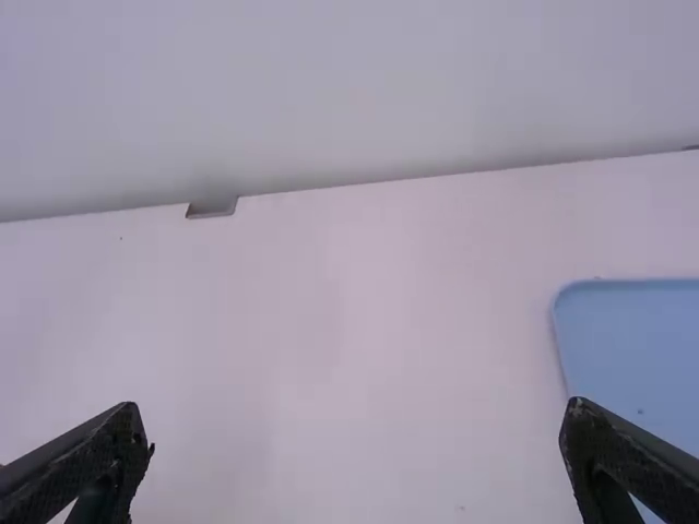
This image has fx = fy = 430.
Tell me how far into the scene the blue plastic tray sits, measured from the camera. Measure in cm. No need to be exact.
34cm
